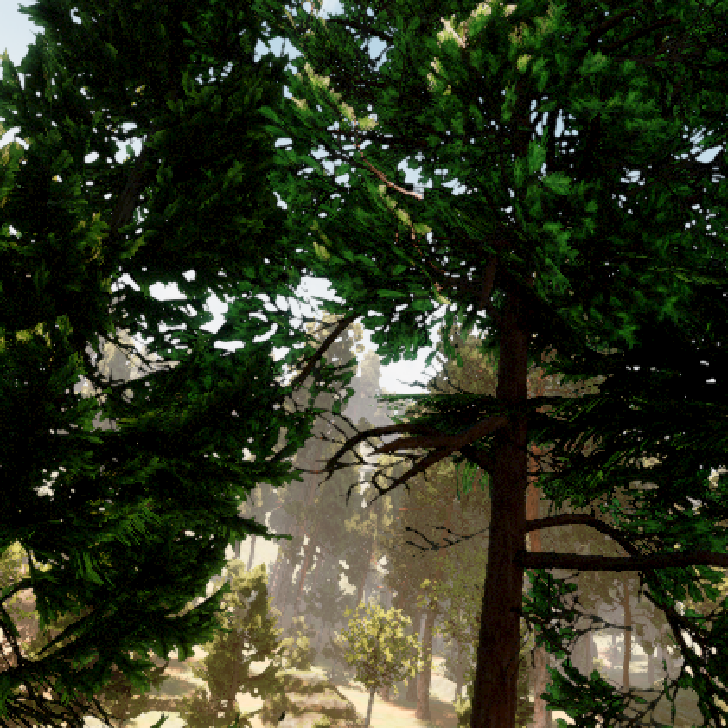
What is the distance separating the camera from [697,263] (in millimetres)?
5505

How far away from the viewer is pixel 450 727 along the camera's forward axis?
195 feet

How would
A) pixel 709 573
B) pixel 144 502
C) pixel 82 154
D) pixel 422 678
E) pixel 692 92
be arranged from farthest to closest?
pixel 422 678, pixel 709 573, pixel 82 154, pixel 692 92, pixel 144 502

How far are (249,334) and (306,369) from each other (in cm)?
173

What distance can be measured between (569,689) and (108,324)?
867cm

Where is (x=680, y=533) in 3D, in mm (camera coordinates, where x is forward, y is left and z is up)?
(7753, -4163, -2169)

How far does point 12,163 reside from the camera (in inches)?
194

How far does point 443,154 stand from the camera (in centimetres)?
663

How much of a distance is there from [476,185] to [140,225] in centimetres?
500

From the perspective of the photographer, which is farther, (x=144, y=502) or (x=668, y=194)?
(x=668, y=194)

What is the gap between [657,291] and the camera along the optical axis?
5672 millimetres

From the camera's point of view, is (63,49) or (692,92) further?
(63,49)

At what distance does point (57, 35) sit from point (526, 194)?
322 inches

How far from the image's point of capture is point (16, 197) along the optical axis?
563 cm

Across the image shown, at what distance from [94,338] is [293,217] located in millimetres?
3101

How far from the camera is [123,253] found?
6.52m

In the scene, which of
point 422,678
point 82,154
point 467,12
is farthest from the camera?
point 422,678

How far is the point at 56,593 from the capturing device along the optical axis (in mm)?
7190

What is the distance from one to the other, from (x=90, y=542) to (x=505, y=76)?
5180mm

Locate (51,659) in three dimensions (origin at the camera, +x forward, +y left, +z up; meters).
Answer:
(7.04, 3.82, -3.54)

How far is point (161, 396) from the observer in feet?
21.3

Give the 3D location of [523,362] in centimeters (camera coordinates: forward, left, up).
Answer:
(891, -250, 9)

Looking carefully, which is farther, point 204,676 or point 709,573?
point 204,676
